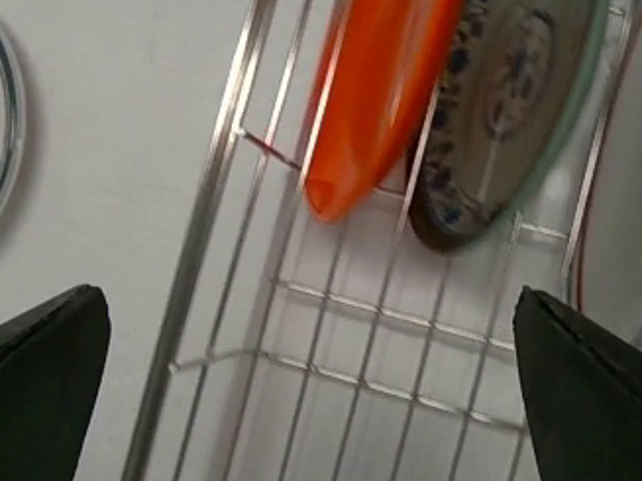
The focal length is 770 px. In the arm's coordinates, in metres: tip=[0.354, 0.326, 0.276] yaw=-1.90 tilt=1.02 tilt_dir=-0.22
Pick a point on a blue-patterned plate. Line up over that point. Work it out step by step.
Blue-patterned plate: at (513, 87)
Spot straight below the gripper: (416, 312)
Error right in the picture ≈ 0.047 m
Error up in the picture ≈ 0.089 m
Picture right, in the arm's axes = (cos(yaw), sin(yaw)) = (cos(-1.90), sin(-1.90)) = (-0.323, -0.946)
Picture up, in the arm's axes = (-sin(yaw), cos(yaw)) = (0.946, -0.323)
Move = error right * picture right + error up * picture up = 0.047 * (-0.323, -0.946) + 0.089 * (0.946, -0.323) = (0.069, -0.073) m
Target = tip + move = (0.354, 0.326) + (0.069, -0.073) = (0.423, 0.253) m
Distance to move = sqrt(0.069^2 + (-0.073)^2) = 0.100 m
Lined up already (within 0.02 m)? 0.100 >= 0.02, so no
